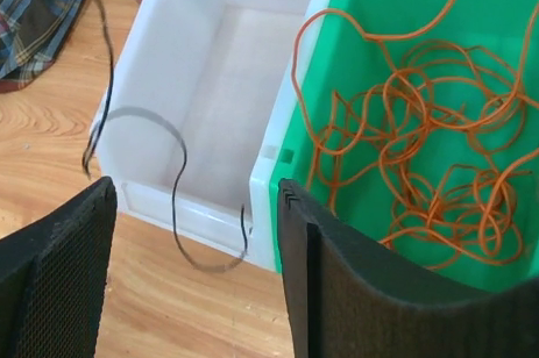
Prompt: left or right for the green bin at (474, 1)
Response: Right, that's it.

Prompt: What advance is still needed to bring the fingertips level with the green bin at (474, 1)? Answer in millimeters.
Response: 140 mm.

